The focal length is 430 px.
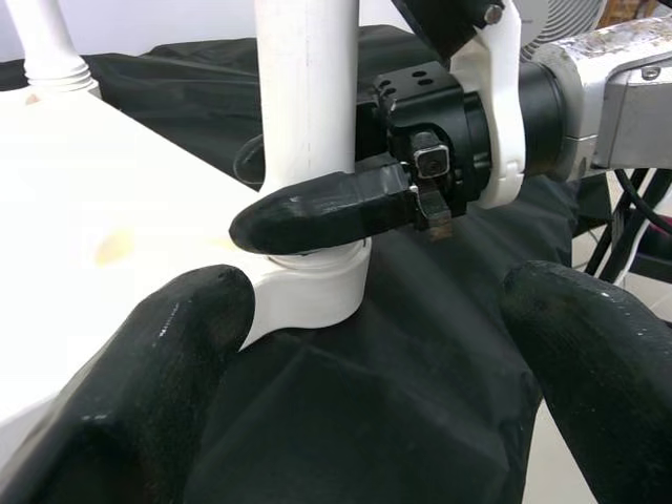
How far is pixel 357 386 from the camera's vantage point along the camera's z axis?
18.1 cm

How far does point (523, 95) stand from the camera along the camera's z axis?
0.157 meters

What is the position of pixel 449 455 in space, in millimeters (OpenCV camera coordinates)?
(41, 75, 158)

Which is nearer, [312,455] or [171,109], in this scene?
[312,455]

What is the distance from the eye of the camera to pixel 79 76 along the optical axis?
35.7 centimetres

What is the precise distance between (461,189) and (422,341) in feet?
0.256

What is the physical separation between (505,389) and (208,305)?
5.84 inches

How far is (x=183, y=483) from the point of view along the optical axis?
0.067 meters

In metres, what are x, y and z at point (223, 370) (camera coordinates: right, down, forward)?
(-0.023, 0.023, 0.084)

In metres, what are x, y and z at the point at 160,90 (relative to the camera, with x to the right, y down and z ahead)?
(-0.170, -0.152, 0.401)

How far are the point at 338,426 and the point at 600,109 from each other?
6.03 inches

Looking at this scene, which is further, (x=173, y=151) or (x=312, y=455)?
(x=173, y=151)

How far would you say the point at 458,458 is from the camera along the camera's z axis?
0.158 m

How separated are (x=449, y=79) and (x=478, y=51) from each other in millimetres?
14

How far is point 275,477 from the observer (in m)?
0.150

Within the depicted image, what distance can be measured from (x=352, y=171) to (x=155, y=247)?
9.8cm

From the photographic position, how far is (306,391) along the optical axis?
0.178 m

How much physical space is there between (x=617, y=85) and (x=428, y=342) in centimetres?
12.6

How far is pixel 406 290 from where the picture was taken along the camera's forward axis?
0.228 metres

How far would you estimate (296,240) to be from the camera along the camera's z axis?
153 mm

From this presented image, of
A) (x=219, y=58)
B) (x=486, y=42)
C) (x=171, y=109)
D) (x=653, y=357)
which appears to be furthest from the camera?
(x=219, y=58)

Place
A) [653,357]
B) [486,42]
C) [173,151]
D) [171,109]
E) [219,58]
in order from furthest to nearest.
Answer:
[219,58] → [171,109] → [173,151] → [486,42] → [653,357]

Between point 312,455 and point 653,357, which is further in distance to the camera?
point 312,455
